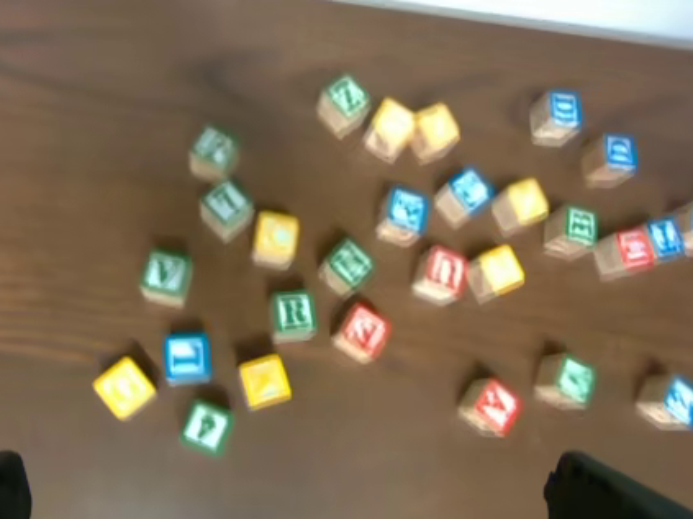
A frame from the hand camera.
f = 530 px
### Is the gripper to the left of the yellow block near column 125, row 390 in the image?
no

### Is the yellow block near column 125, row 390 beyond where the jaws end up after a 100 millimetres advance along their pointing direction?
yes

